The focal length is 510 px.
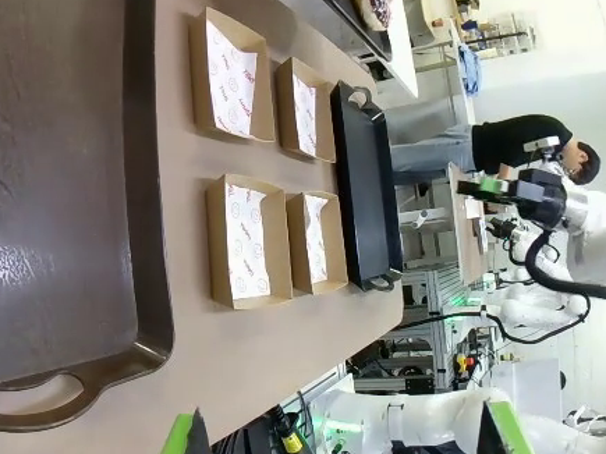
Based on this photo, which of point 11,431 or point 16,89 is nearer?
point 11,431

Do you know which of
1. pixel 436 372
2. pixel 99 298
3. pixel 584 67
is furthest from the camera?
pixel 584 67

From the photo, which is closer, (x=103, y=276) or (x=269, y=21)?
(x=103, y=276)

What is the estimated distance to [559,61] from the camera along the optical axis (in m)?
3.675

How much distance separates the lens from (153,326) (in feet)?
1.391

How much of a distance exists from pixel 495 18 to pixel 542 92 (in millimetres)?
1025

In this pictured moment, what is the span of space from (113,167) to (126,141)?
0.099 ft

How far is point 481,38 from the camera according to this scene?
4.324m

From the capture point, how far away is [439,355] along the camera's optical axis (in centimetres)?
240.8

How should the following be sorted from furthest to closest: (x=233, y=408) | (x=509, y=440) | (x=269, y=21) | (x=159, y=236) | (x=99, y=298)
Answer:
(x=269, y=21) → (x=233, y=408) → (x=159, y=236) → (x=99, y=298) → (x=509, y=440)

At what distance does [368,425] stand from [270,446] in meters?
0.254

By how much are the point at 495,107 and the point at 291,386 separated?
4077mm

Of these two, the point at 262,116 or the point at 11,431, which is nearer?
the point at 11,431

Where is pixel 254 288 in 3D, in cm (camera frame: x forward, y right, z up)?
(60.2, -5.9, -7.4)

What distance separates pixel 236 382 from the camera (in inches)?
21.36

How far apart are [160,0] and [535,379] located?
2.468 metres

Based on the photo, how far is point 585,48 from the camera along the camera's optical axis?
354.4 centimetres

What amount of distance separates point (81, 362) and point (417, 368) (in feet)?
7.857

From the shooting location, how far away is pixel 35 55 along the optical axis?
0.346 m

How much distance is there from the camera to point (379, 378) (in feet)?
8.628

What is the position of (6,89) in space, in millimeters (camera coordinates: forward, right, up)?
(321, -221, 103)

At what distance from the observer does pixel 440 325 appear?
2415mm

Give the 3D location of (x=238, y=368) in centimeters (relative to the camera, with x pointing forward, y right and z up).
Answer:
(54.9, -7.4, -15.8)
